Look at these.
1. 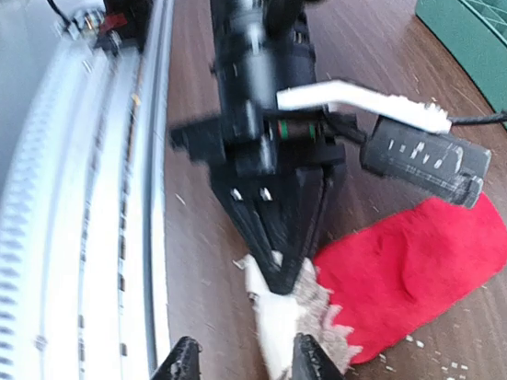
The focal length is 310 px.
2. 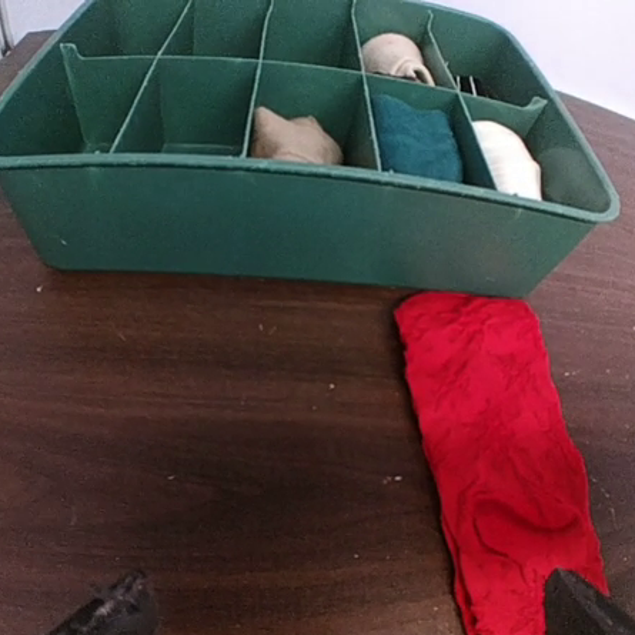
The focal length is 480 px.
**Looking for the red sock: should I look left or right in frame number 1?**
right

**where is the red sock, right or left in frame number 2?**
right

